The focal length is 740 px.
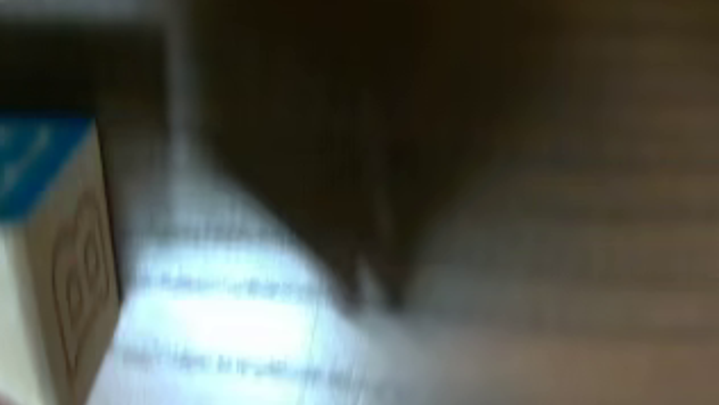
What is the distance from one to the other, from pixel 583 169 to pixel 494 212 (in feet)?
0.044

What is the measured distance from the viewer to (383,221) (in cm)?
10.4

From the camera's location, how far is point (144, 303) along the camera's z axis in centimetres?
10.8

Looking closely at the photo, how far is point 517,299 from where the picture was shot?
0.111 metres

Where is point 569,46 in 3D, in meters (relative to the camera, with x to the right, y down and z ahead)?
(0.027, -0.020, 0.095)

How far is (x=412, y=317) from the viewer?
0.365ft

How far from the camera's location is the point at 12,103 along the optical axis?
9.4 centimetres

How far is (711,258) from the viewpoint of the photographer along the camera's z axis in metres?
0.109

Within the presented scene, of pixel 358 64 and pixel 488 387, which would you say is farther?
pixel 488 387

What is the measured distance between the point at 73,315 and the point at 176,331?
2.6 centimetres

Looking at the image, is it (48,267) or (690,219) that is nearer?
(48,267)

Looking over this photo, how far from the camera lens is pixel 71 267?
0.085m

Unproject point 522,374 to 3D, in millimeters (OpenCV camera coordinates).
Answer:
(26, 28, 117)

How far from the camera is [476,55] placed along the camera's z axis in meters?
0.095

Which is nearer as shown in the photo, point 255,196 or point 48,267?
point 48,267

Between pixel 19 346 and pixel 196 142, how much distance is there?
0.035 meters

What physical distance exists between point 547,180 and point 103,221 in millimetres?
61

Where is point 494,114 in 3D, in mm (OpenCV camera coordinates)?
(18, -12, 98)

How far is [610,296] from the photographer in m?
0.112
